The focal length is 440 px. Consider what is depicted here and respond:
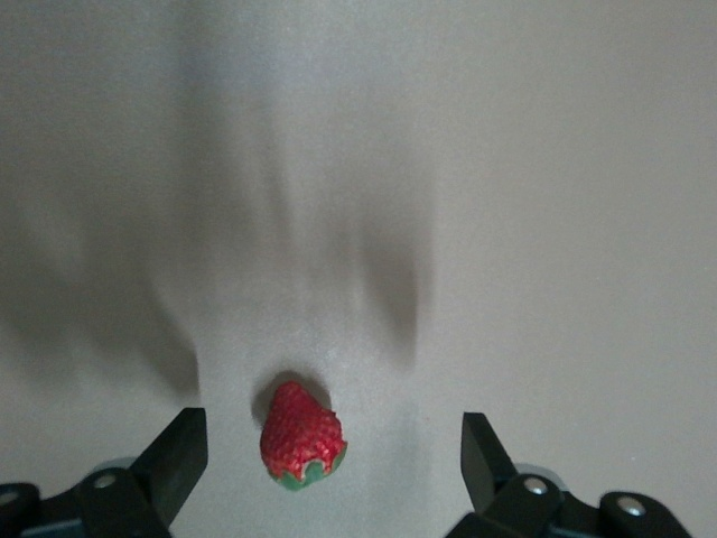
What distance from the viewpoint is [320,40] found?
14.3cm

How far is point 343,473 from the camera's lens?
0.187 metres

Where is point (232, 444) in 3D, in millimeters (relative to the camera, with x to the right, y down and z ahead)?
(-51, 67, 171)

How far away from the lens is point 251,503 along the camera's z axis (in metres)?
0.180

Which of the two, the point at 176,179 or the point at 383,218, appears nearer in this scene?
the point at 176,179

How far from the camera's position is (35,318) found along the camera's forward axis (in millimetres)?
142

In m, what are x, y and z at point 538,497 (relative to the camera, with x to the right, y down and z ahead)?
(0.041, 0.052, 0.101)

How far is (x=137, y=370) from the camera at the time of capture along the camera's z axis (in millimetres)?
155

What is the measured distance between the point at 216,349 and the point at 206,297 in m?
0.020

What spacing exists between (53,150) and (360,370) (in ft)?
0.425

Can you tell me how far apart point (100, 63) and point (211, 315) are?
86 mm

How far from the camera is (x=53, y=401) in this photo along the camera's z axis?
0.493 ft

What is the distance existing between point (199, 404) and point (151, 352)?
0.027 m

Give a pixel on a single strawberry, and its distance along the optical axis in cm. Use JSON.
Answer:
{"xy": [300, 439], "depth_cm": 15.2}

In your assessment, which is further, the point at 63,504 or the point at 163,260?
the point at 163,260

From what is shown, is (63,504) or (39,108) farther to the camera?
(39,108)

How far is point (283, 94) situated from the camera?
0.473 ft

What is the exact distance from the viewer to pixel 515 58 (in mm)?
161
